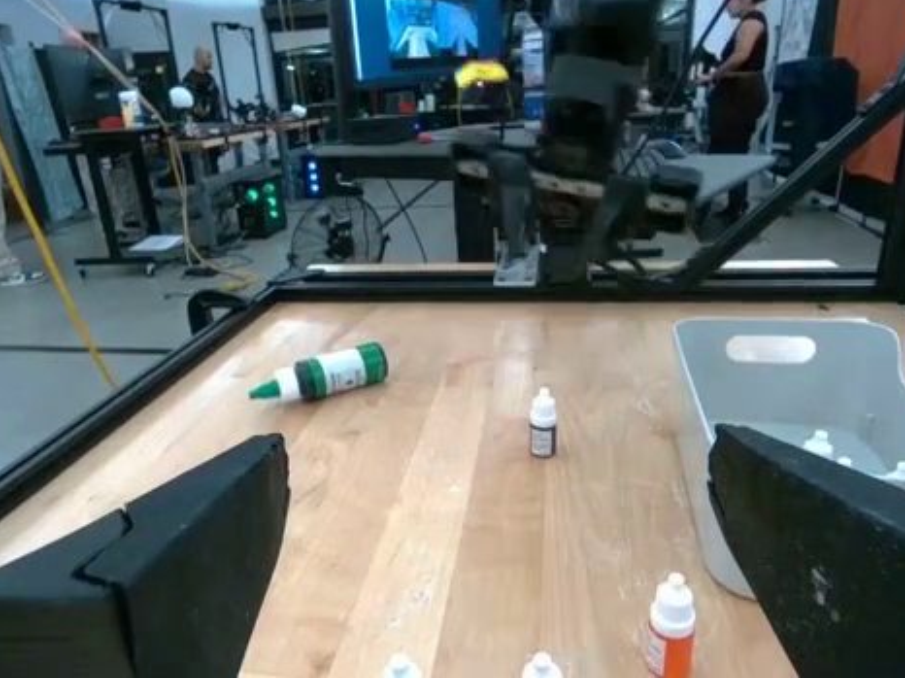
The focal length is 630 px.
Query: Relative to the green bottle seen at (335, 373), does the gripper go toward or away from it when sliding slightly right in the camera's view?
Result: Away from.
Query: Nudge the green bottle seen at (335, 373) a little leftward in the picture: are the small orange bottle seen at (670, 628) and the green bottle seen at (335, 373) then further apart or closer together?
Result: Further apart.
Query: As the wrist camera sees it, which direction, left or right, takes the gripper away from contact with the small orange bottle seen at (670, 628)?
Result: Left.
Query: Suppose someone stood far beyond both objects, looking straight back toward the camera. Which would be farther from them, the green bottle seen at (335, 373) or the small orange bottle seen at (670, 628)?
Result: The small orange bottle.
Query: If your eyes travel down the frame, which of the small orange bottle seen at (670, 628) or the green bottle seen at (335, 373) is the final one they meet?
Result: The small orange bottle.
